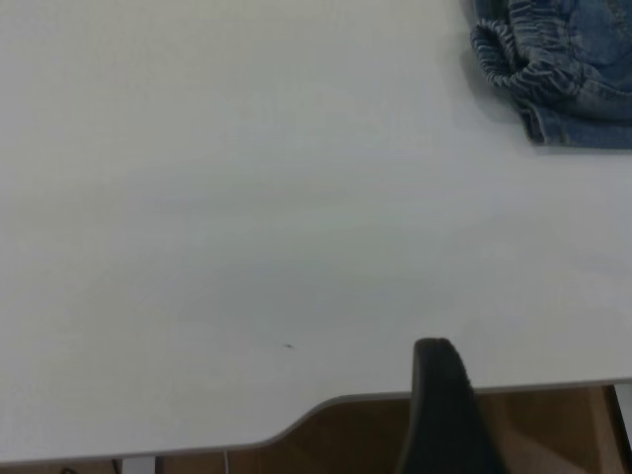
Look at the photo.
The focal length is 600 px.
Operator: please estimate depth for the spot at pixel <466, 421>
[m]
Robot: I'd say 0.09 meters.
